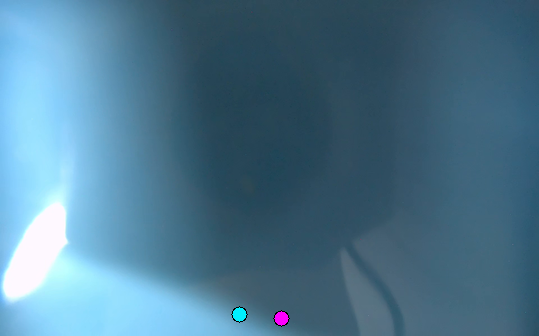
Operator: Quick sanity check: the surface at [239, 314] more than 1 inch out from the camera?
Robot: yes
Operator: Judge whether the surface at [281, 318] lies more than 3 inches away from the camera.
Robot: no
